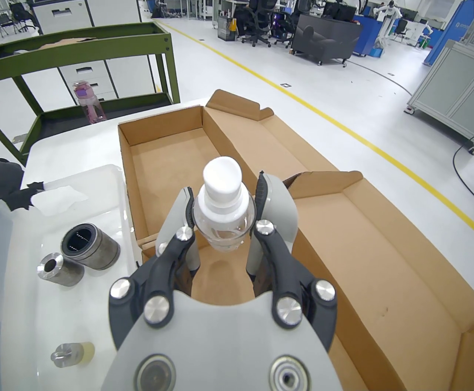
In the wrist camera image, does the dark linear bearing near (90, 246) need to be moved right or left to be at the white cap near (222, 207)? right
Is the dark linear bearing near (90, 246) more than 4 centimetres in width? yep
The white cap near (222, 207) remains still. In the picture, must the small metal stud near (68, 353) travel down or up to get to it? up
